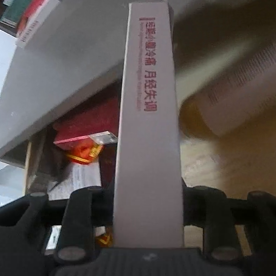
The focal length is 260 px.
Q: Find the depth of the bottle at (257, 79). Report lengths in cm. No need to be exact. Leave out the unit.
A: 19
Q: Tell me the distance between the point at (237, 45) and the bottle at (257, 79). Report lengths in cm. No need to be exact. Leave out the unit.
A: 9
Q: What's the distance from my viewpoint to the point at (28, 119)? Report lengths in cm. No need to be exact. Leave out the unit.
A: 36
Q: Where along the depth axis is the point at (216, 183), counting from the camera? Report lengths in cm. No need to be exact. Leave out the unit.
A: 24
Q: In this image, which is closer: the point at (217, 236) or the point at (159, 122)?
A: point at (217, 236)
Q: Compare the depth of the point at (167, 223) and the point at (90, 5). Which is farther?
A: point at (90, 5)
Q: How far away from the viewer does the point at (237, 45) sit? Report lengths in cm. No need to be exact. Leave out the unit.
A: 25
